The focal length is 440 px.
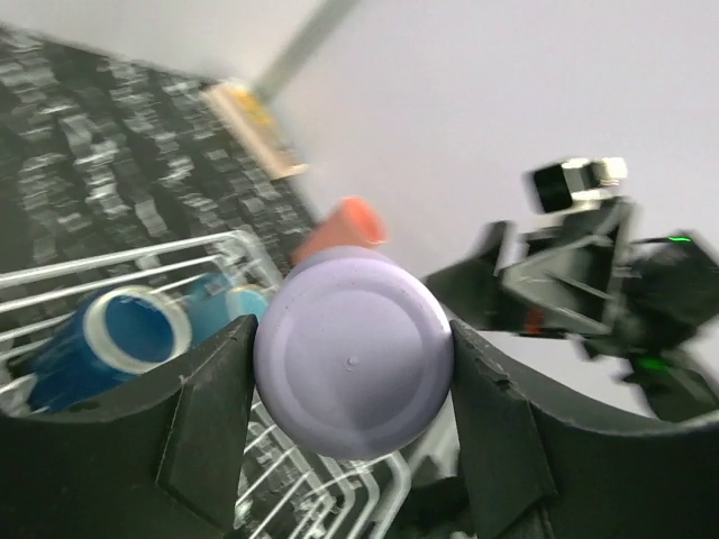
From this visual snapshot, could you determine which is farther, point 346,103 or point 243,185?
point 346,103

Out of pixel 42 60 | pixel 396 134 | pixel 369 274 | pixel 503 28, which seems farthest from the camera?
pixel 396 134

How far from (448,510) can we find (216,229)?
468 mm

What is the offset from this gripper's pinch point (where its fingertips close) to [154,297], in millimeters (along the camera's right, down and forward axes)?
(-162, -1, 196)

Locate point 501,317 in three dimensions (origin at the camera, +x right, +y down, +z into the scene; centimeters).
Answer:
(11.4, 3.5, 35.6)

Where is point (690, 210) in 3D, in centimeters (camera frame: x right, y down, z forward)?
(49.3, -9.5, 64.9)

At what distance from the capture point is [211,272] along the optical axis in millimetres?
558

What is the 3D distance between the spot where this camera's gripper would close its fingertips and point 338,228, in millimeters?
495

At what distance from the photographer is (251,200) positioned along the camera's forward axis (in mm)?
711

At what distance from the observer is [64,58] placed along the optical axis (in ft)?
1.88

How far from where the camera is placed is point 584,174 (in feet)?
1.19

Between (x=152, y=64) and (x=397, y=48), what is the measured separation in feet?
1.38

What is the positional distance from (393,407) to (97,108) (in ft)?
2.04

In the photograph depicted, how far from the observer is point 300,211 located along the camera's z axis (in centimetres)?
80.8

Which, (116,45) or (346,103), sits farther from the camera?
(346,103)

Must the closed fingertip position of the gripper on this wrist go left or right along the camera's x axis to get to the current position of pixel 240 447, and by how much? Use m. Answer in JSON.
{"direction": "left", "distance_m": 0.031}

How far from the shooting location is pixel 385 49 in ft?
2.61

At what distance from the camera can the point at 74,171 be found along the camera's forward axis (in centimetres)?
48.6

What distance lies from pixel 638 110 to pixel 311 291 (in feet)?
2.39

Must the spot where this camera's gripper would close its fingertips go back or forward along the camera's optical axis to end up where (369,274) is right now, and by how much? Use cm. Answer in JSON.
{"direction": "back", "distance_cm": 2.6}

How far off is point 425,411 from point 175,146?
0.64 m

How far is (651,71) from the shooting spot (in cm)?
63.8

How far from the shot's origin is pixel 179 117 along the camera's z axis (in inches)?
27.21

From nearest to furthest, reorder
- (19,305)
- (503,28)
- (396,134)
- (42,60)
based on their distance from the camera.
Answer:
(19,305)
(42,60)
(503,28)
(396,134)

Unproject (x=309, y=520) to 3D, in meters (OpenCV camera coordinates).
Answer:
(-0.055, 0.261, 0.460)

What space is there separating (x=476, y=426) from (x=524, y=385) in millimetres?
28
